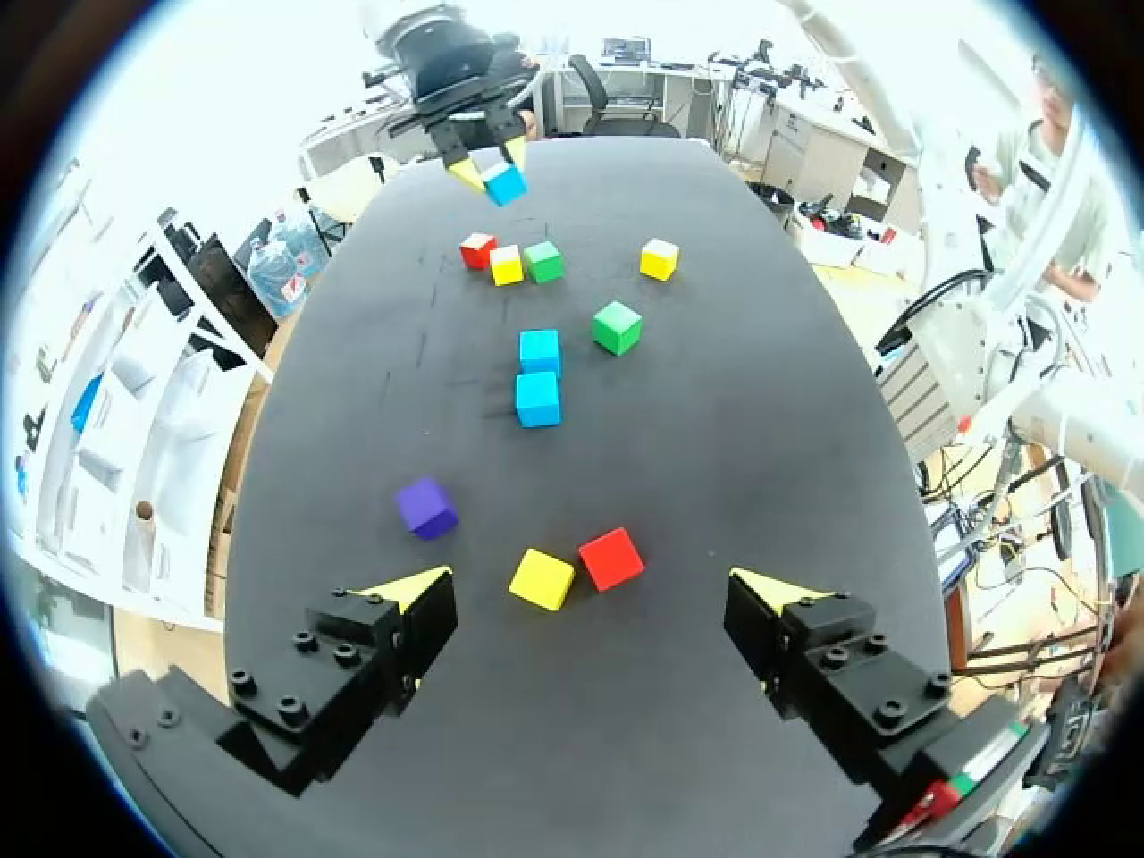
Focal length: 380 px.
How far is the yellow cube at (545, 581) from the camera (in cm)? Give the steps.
Actual size ≈ 3.3 cm
Endpoints: (516, 568), (567, 591)
Apparent size = sqrt((567 - 516)^2 + (591 - 568)^2) = 56 px
Distance from the camera = focal length * actual size / apparent size = 380 * 3.3 / 56 = 22.4 cm
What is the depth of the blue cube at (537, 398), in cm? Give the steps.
Actual size ≈ 4.1 cm
Endpoints: (535, 372), (540, 426)
Apparent size = sqrt((540 - 535)^2 + (426 - 372)^2) = 54 px
Distance from the camera = focal length * actual size / apparent size = 380 * 4.1 / 54 = 28.9 cm
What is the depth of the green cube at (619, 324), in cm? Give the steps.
Actual size ≈ 4.0 cm
Endpoints: (600, 344), (633, 312)
Apparent size = sqrt((633 - 600)^2 + (344 - 312)^2) = 46 px
Distance from the camera = focal length * actual size / apparent size = 380 * 4.0 / 46 = 33.0 cm
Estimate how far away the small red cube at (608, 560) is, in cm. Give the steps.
Actual size ≈ 3.2 cm
Endpoints: (588, 571), (636, 547)
Apparent size = sqrt((636 - 588)^2 + (571 - 547)^2) = 54 px
Distance from the camera = focal length * actual size / apparent size = 380 * 3.2 / 54 = 22.5 cm
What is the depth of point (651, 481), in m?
0.270
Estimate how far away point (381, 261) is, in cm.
41.5
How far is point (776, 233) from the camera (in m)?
0.428
